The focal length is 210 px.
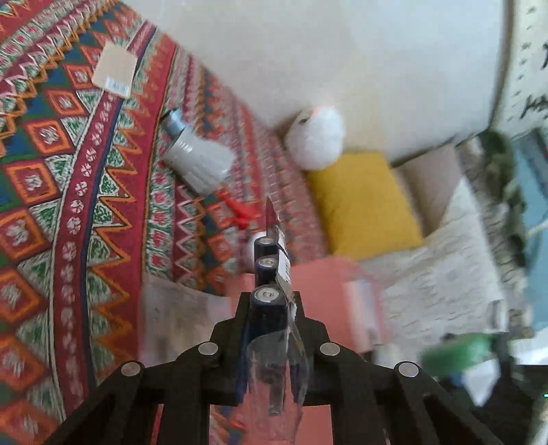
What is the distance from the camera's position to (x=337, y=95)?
1.758 ft

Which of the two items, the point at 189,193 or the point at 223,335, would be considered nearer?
the point at 223,335

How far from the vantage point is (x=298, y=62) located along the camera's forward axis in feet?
1.389

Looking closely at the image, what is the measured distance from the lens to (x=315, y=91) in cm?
51.7

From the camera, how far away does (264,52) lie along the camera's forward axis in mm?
388

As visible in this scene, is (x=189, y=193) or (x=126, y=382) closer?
(x=126, y=382)

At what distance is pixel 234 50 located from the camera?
0.369 metres

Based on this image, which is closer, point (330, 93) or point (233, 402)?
point (233, 402)

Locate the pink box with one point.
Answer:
(318, 284)

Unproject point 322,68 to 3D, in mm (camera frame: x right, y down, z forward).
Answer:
(138, -428, 447)

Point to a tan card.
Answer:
(114, 70)

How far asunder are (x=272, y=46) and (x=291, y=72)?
94mm

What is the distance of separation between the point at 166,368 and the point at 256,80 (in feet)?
1.942

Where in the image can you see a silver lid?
(195, 154)

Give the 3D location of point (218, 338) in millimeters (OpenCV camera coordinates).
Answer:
(-23, 47, 82)

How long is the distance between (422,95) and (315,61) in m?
0.449

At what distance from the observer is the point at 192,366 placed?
0.200 ft

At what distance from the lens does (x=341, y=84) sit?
50.0cm

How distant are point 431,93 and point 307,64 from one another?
0.508 meters

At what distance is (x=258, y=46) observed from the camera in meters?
0.369
